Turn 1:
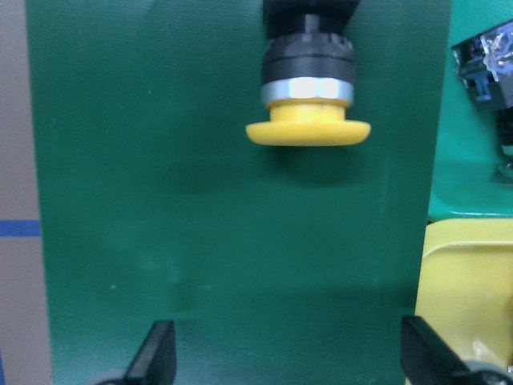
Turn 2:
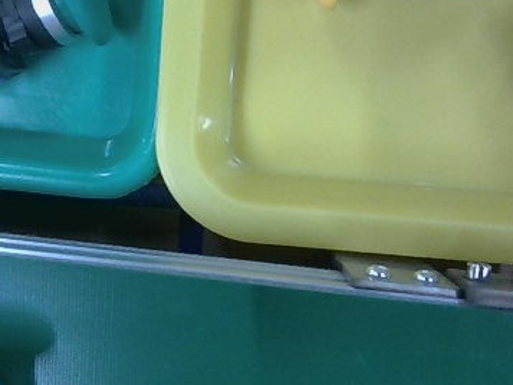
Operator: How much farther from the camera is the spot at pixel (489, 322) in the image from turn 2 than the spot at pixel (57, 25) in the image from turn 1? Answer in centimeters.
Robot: 7.2 cm
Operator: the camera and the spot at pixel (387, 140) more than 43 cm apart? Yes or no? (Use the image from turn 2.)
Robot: No
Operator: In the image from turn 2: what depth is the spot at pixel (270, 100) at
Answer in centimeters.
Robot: Around 26.0 cm
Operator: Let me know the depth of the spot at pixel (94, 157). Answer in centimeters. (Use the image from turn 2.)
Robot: Around 24.8 cm
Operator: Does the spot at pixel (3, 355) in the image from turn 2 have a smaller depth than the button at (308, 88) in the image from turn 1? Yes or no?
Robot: No
